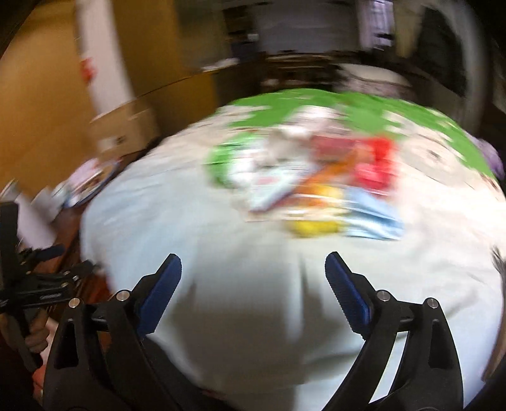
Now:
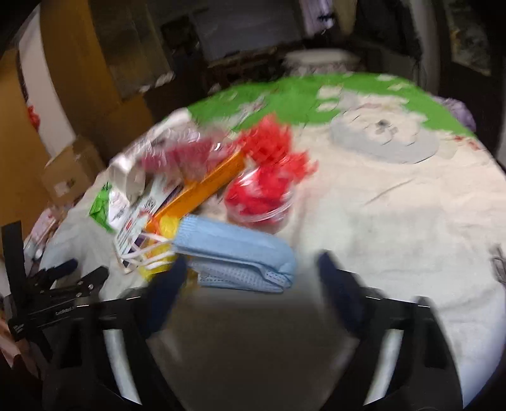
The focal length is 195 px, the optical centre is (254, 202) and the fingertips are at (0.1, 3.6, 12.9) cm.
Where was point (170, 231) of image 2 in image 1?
[333, 194]
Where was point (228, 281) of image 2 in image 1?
[368, 232]
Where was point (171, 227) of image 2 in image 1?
[332, 192]
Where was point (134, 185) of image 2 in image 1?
[294, 150]
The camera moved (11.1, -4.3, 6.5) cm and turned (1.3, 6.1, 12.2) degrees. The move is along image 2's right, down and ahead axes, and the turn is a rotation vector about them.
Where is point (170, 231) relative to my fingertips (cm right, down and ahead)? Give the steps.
In image 1: (333, 194)
Lens distortion: small
With the camera's turn undone = (333, 194) rotated by (-1.3, -6.1, -12.2) degrees = (307, 185)
Disparity in x = 307 - 170 = 137 px
Pixels from centre = 307 - 254 = 53 px
Depth = (focal length * move right - pixels from centre * move ahead) / disparity = (195 * 11.1 - 53 * 6.5) / 137 = (2164.5 - 344.5) / 137 = 1820 / 137 = 13.3 cm
Right of the camera ~ -6.1 cm
Down from the camera ~ 2.1 cm
From the fingertips = (right, down, depth) - fingertips = (-6.1, 2.1, 13.3) - (0.1, 3.6, 12.9) = (-6.2, -1.5, 0.4) cm
Between the fingers? no
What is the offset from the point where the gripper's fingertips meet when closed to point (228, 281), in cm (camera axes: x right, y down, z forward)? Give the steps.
In image 1: (368, 232)
Lens distortion: too large to triangulate
Estimated depth ~ 11.4 cm
Right of the camera ~ -1.6 cm
Down from the camera ~ 5.0 cm
From the fingertips = (right, down, depth) - fingertips = (-1.6, 5.0, 11.4) - (0.1, 3.6, 12.9) = (-1.7, 1.4, -1.5) cm
Between the fingers? yes
